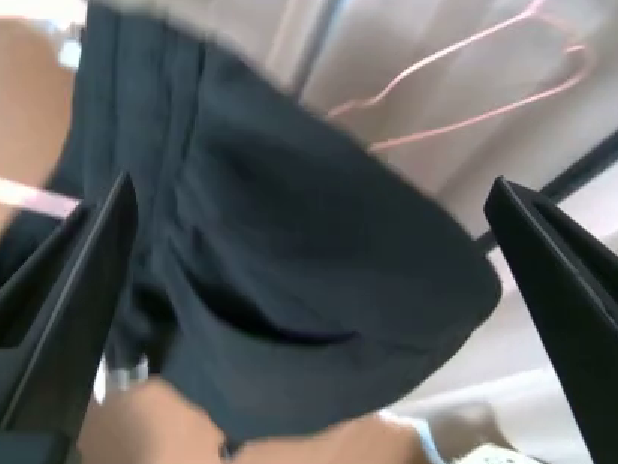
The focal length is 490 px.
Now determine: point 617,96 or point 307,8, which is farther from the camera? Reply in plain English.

Between point 617,96 and point 307,8, the one lying at greater depth is point 307,8.

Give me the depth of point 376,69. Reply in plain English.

Point 376,69 lies at roughly 752mm from the camera.

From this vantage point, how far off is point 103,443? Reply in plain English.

Measured from the camera, point 103,443 is 1102mm away.

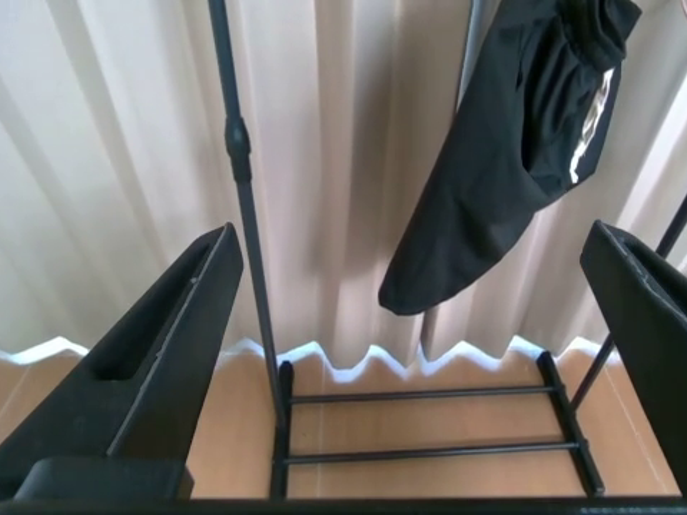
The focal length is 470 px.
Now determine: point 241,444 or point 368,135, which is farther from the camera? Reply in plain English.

Between point 241,444 and point 368,135, the one lying at greater depth is point 241,444.

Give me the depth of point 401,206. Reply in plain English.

Point 401,206 lies at roughly 1028mm from the camera.

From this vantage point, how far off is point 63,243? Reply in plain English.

Measured from the camera, point 63,243 is 1124mm away.

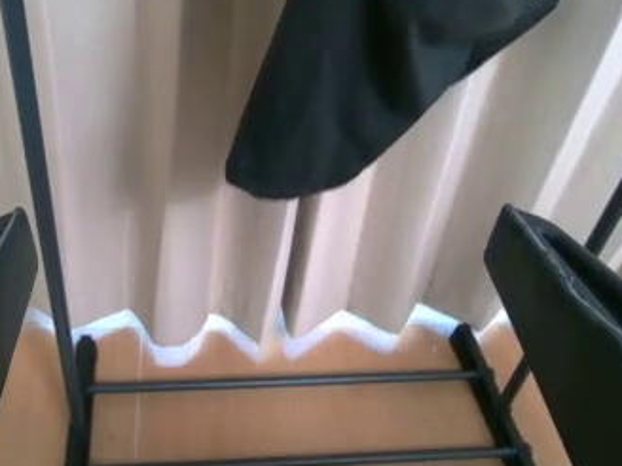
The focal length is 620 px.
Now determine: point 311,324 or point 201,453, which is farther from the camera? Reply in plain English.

Between point 311,324 and point 201,453, the one lying at greater depth is point 311,324.

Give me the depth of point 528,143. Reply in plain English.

Point 528,143 lies at roughly 1070mm from the camera.

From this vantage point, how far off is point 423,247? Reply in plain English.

Measured from the camera, point 423,247 is 1160mm away.

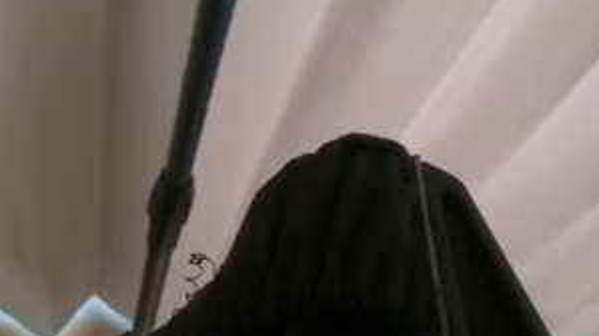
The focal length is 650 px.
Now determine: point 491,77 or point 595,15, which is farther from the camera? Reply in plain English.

Between point 491,77 and point 595,15, the one lying at greater depth is point 491,77.

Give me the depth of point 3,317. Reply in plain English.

Point 3,317 lies at roughly 1217mm from the camera.

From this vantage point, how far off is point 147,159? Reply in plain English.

Measured from the camera, point 147,159 is 812mm away.

